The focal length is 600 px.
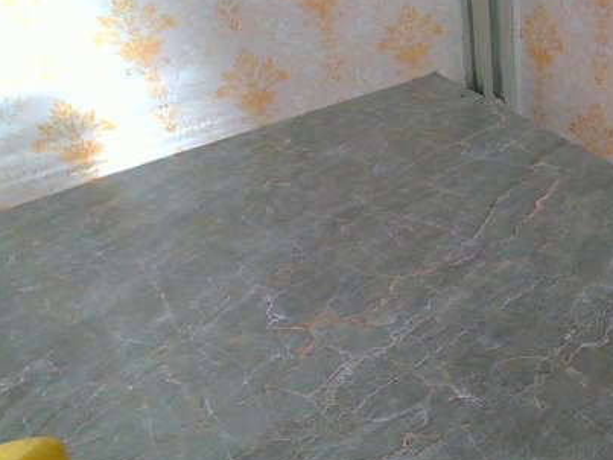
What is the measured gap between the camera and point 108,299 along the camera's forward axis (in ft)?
1.13

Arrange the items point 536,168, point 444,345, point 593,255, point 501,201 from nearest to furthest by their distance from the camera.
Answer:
1. point 444,345
2. point 593,255
3. point 501,201
4. point 536,168

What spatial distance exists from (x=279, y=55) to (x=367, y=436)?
358mm

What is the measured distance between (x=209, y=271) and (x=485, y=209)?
0.16 m

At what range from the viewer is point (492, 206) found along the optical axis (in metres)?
0.34

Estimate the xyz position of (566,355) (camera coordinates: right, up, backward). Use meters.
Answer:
(0.107, -0.052, -0.234)

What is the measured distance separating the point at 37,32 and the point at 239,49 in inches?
5.68

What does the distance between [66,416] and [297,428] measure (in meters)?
0.11

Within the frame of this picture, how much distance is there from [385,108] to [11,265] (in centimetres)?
30.1

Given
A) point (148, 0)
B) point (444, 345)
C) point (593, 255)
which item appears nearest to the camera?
point (444, 345)

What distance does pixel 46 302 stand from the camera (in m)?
0.36

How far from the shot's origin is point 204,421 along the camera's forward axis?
0.25m

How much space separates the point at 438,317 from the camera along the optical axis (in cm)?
27.1

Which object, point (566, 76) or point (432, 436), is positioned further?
point (566, 76)

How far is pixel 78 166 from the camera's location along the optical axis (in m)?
0.49

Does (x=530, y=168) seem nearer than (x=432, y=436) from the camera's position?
No

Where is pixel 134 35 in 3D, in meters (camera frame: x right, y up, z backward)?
(-0.128, 0.145, -0.464)

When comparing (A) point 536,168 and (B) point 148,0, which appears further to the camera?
(B) point 148,0

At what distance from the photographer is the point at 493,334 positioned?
0.832 feet

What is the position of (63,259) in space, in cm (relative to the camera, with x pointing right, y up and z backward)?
(-15.4, -1.9, -39.5)

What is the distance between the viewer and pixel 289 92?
1.698 feet

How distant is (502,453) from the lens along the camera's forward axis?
20.4 cm

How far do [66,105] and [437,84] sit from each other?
30.3cm
